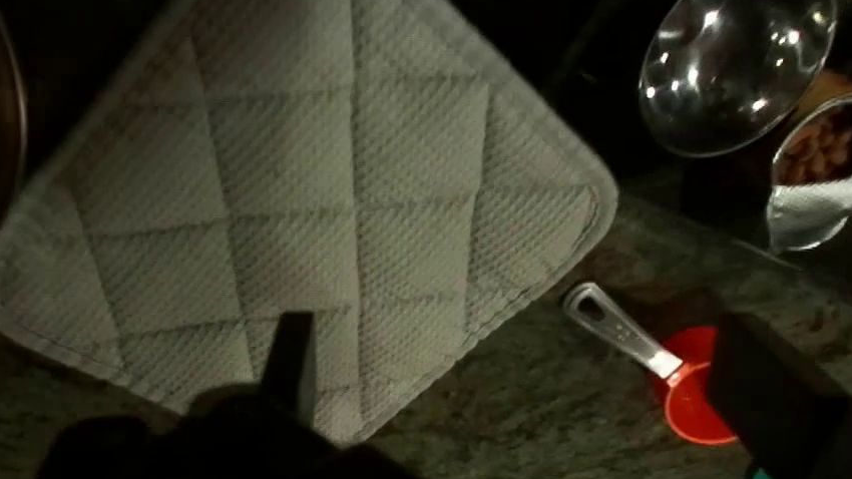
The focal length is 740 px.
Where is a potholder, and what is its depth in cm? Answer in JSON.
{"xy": [319, 164], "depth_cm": 27.9}
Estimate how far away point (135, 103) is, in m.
0.25
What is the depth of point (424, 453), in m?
0.41
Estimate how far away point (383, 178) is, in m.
0.29
